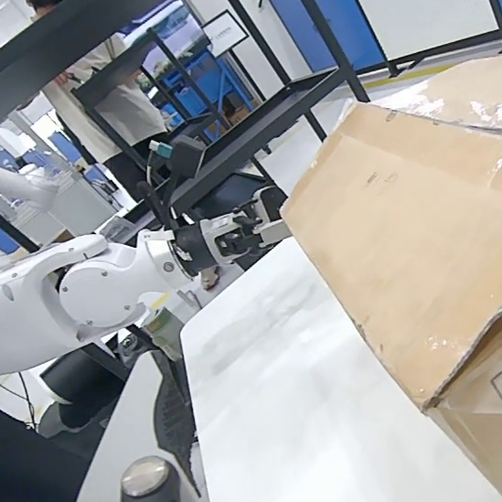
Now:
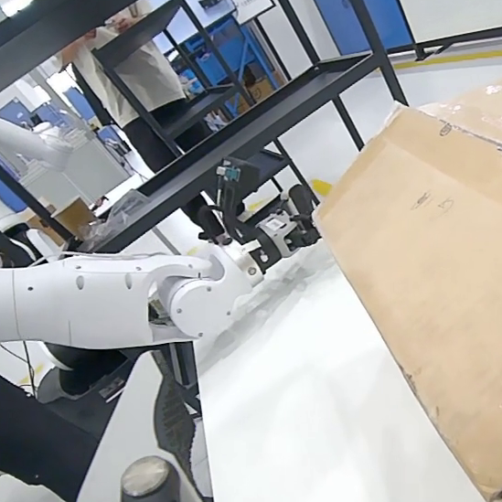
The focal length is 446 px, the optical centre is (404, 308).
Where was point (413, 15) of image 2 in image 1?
[383, 34]
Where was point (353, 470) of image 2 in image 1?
[337, 452]
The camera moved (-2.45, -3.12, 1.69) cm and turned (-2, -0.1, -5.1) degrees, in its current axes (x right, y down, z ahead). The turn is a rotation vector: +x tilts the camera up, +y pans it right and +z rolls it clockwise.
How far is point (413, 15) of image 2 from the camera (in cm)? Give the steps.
Match in image 1: (383, 34)
Lens distortion: too large to triangulate
Depth by eye ≈ 326.2 cm
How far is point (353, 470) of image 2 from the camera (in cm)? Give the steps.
Match in image 1: (337, 452)
Lens distortion: small
With the camera's turn undone = (337, 452) rotated by (2, 0.1, 5.1) degrees = (327, 429)
Disparity in y = 429 - 470 = -41 px
Pixels from centre = 429 - 308 = 121 px
Depth = (focal length × move down - pixels from centre × move ahead) / disparity = (446 × (-3.12) - 121 × 1.69) / (-41) = (-1391.52 - 204.49) / (-41) = -1596.01 / (-41) = 38.9 cm
